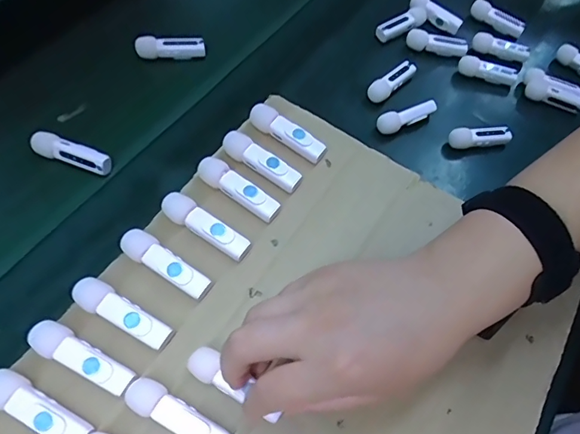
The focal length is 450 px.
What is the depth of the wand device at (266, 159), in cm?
33.8
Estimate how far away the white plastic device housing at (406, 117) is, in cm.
44.1
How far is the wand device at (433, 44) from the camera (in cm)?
48.6
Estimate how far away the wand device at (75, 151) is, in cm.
37.9
